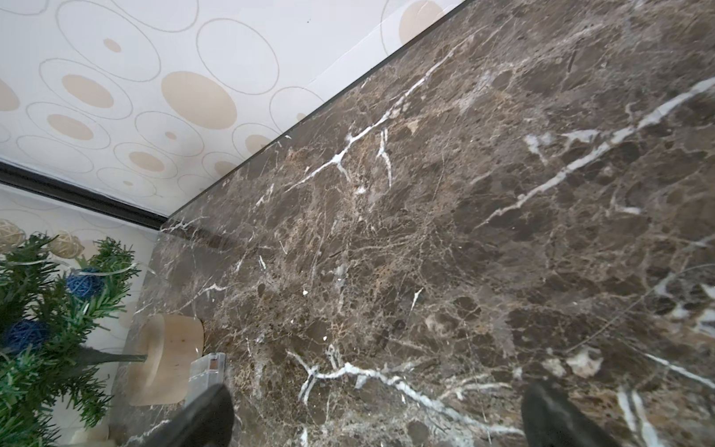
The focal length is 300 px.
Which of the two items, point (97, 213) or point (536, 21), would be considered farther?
point (97, 213)

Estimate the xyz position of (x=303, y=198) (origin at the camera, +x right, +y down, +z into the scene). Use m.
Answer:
(-0.067, -0.029, 0.379)

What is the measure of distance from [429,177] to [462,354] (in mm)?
136

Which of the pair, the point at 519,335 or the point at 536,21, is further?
the point at 536,21

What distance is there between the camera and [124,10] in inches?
14.80

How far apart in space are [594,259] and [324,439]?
0.233 metres

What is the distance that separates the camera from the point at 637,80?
174 millimetres

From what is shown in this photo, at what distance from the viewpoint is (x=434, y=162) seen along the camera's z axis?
259 mm

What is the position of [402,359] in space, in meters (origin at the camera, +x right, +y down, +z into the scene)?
(0.034, 0.095, 0.219)

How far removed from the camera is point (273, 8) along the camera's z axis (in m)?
0.362

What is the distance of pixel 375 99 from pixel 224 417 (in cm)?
32.5

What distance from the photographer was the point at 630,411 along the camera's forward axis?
0.433 ft

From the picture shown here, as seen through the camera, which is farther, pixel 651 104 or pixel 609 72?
pixel 609 72

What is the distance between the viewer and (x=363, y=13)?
1.177 feet

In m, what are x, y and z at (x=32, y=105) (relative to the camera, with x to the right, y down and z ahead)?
(-0.507, -0.172, 0.503)

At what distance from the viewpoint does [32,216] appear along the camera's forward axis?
0.655 m

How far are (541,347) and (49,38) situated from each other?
622 millimetres

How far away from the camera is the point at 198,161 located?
0.611 metres

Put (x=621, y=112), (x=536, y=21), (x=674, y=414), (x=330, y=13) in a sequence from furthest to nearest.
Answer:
(x=330, y=13), (x=536, y=21), (x=621, y=112), (x=674, y=414)

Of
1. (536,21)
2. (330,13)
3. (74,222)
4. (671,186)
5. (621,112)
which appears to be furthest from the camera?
(74,222)

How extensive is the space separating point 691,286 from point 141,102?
64.8cm

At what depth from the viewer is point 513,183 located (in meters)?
0.205

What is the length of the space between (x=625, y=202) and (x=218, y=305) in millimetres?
460
